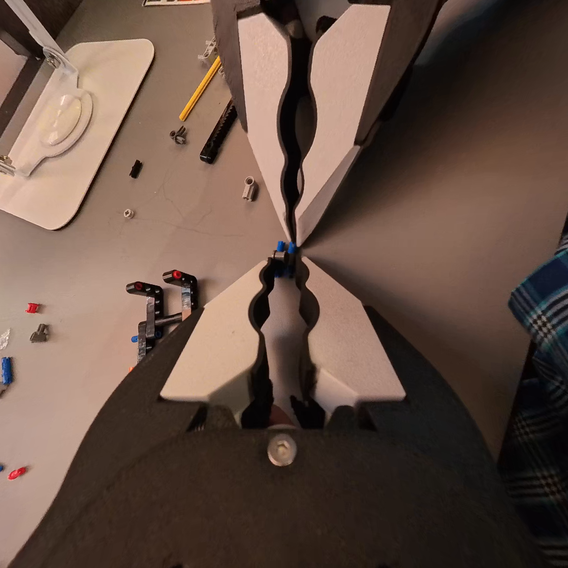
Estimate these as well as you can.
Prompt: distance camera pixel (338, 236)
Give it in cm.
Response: 15.0 centimeters.

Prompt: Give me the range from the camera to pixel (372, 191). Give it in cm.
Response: 15.0 centimeters.

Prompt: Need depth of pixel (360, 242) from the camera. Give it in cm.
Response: 14.5 centimeters.

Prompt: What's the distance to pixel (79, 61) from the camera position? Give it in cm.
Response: 28.7 centimeters.

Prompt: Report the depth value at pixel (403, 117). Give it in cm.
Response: 15.4 centimeters.

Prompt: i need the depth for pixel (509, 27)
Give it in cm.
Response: 14.6 centimeters.

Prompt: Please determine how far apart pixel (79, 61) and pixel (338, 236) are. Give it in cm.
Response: 39.3 centimeters.

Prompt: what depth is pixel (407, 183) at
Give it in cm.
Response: 14.5 centimeters.

